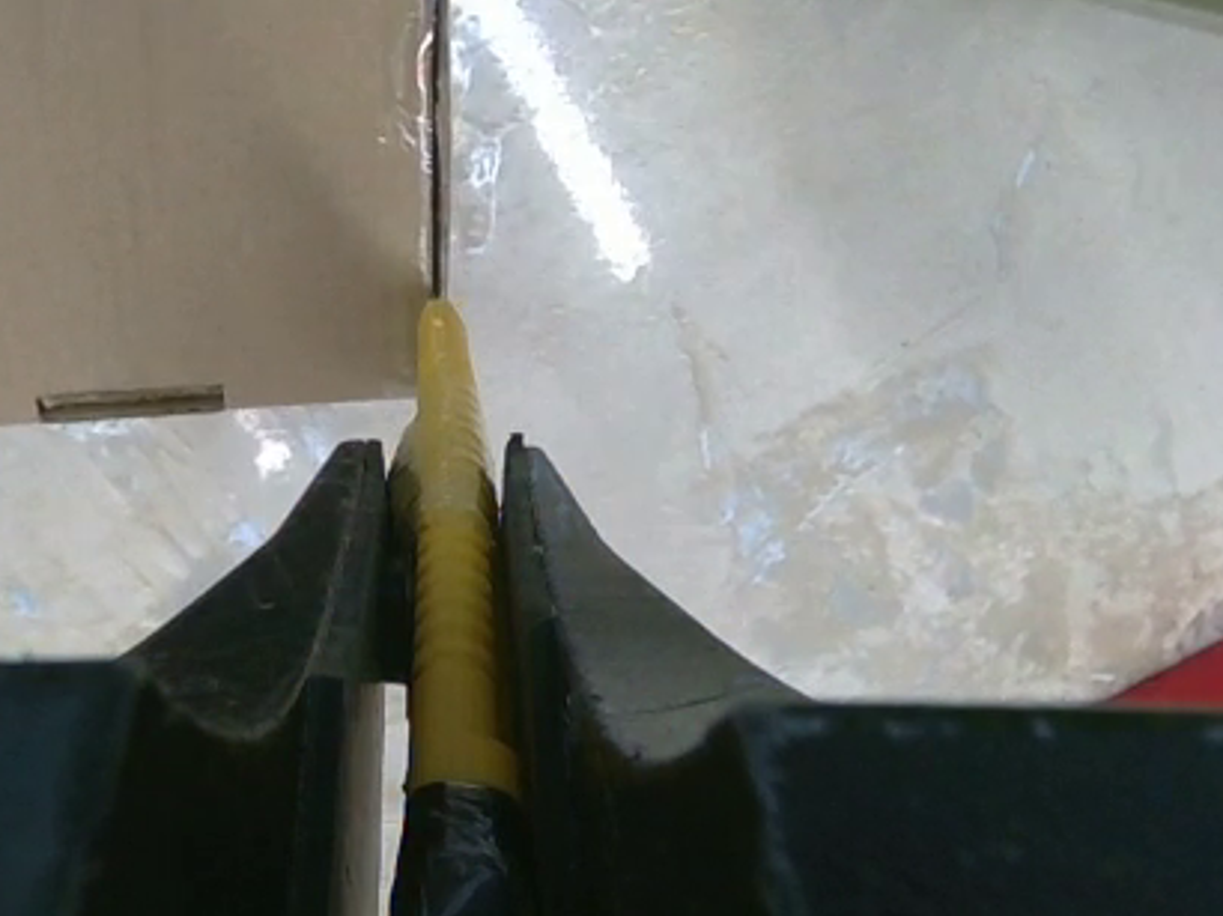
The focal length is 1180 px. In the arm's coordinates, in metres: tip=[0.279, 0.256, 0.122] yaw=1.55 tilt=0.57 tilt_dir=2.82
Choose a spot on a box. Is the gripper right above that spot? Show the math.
Box: pixel (96, 67)
Spot straight below the gripper: (445, 466)
Offset right in the image ≈ -0.043 m
Offset up in the image ≈ 0.046 m
Image right, in the arm's axes = (cos(yaw), sin(yaw)) = (cos(1.55), sin(1.55)) = (0.021, 1.000)
Image up, in the arm's axes = (-sin(yaw), cos(yaw)) = (-1.000, 0.021)
Move = offset right * image right + offset up * image up = -0.043 * (0.021, 1.000) + 0.046 * (-1.000, 0.021) = (-0.047, -0.042) m
Target = tip + move = (0.279, 0.256) + (-0.047, -0.042) = (0.232, 0.214) m
Length of the move = sqrt((-0.047)^2 + (-0.042)^2) = 0.063 m
Lined up (within 0.02 m)? 0.063 >= 0.02, so no
